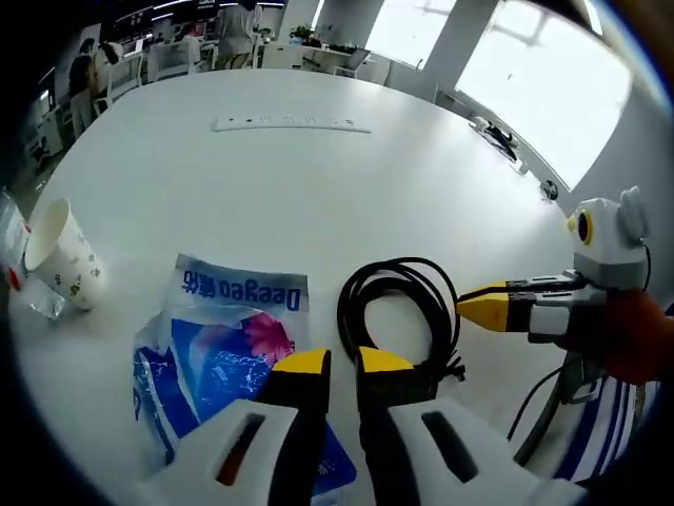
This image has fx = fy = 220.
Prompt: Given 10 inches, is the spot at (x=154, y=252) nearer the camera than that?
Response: Yes.

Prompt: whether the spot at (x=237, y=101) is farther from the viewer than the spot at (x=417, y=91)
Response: No.

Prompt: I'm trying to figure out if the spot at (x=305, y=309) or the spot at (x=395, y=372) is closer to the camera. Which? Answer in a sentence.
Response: The spot at (x=395, y=372) is nearer.

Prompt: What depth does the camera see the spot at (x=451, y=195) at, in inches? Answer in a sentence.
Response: The spot at (x=451, y=195) sits about 13.4 inches away.

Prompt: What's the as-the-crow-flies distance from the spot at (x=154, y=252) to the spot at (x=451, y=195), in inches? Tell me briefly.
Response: Approximately 16.3 inches.

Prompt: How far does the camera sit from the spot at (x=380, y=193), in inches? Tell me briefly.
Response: Close to 10.8 inches.

